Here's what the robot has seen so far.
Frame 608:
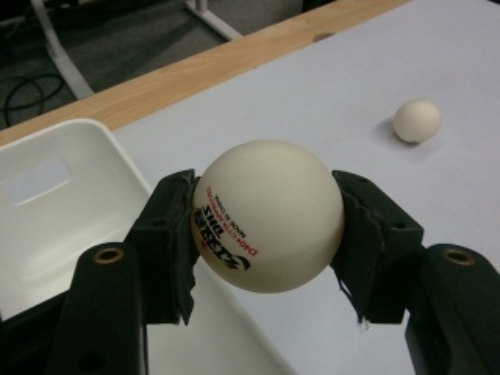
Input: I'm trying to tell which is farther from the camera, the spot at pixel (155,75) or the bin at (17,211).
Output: spot at pixel (155,75)
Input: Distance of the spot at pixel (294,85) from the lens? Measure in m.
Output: 0.386
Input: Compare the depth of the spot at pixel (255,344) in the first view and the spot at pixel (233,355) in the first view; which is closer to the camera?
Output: spot at pixel (255,344) in the first view
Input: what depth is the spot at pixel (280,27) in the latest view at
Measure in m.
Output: 0.511
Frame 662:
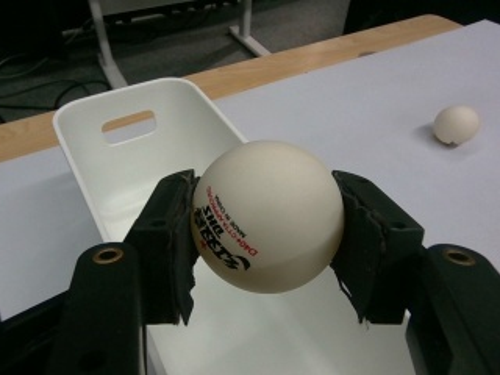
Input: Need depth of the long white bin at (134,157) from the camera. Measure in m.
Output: 0.269
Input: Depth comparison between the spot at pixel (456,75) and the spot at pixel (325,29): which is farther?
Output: spot at pixel (325,29)
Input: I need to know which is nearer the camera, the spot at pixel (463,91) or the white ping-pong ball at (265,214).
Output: white ping-pong ball at (265,214)
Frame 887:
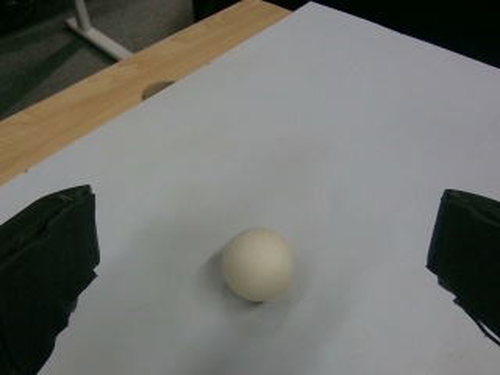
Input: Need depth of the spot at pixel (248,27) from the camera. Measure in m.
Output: 0.436
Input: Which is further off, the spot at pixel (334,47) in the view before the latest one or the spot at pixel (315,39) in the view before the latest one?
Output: spot at pixel (315,39) in the view before the latest one
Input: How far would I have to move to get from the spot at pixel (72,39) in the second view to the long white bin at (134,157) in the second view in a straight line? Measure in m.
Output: 1.914
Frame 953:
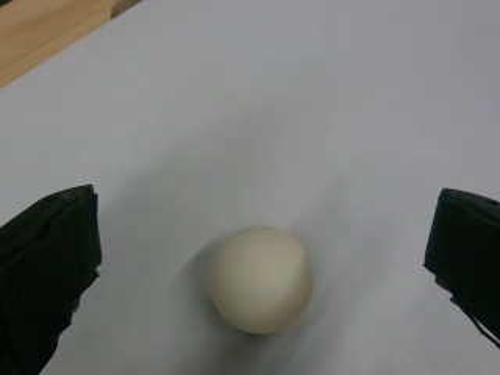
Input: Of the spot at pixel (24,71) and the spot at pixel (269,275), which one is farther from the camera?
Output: spot at pixel (24,71)
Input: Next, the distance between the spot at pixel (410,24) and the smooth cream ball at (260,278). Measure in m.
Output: 0.207
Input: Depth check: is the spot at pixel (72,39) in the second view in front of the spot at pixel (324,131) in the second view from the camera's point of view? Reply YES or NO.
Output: NO.
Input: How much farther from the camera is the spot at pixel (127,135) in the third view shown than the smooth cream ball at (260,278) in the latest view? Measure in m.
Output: 0.159
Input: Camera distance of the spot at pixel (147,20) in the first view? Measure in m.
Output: 1.713
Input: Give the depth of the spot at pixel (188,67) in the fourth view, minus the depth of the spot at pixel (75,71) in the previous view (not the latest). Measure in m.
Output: -1.147
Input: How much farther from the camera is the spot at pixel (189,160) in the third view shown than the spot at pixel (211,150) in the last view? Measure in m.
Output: 0.084
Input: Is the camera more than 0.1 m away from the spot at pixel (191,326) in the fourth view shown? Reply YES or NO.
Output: YES.
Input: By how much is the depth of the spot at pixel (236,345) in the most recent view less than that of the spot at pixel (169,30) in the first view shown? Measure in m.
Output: 1.526
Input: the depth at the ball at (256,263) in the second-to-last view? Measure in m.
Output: 0.172
